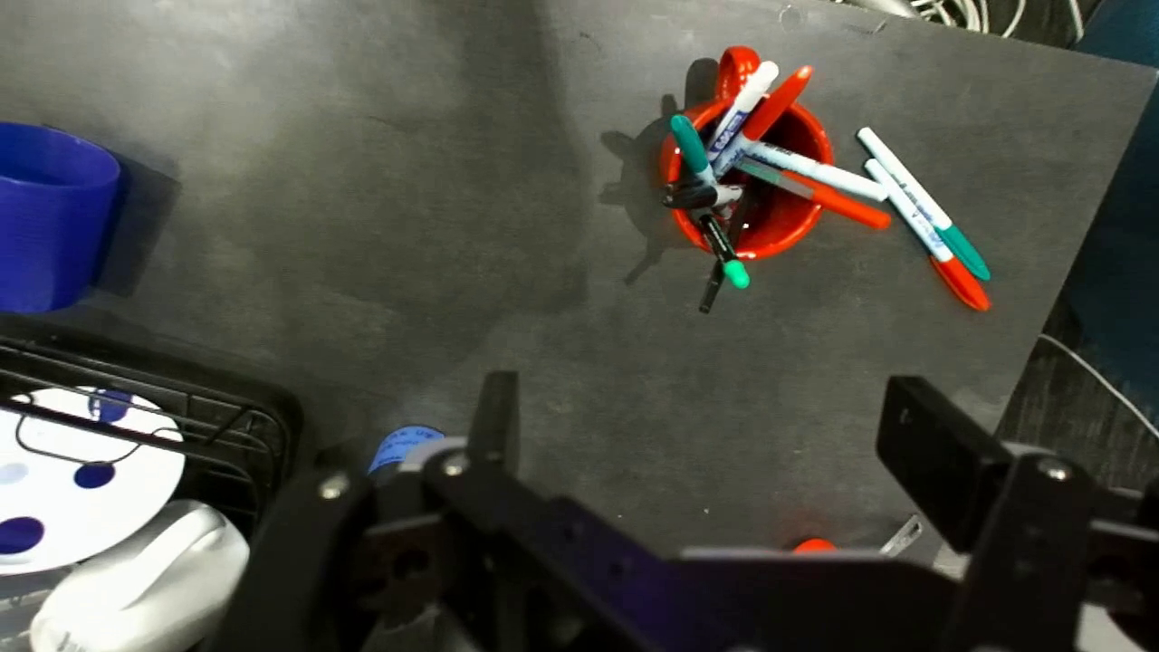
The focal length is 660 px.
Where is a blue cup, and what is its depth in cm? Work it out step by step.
Location: (54, 226)
Edges: (64, 132), (64, 307)
Size in the image = 307 − 132 = 175 px
Physical size ≈ 10.7 cm
Distance = focal length × physical size / size in the image = 660 × 10.7 / 175 = 40.4 cm
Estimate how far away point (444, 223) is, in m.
0.452
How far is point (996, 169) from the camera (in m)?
0.450
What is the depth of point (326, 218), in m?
0.447
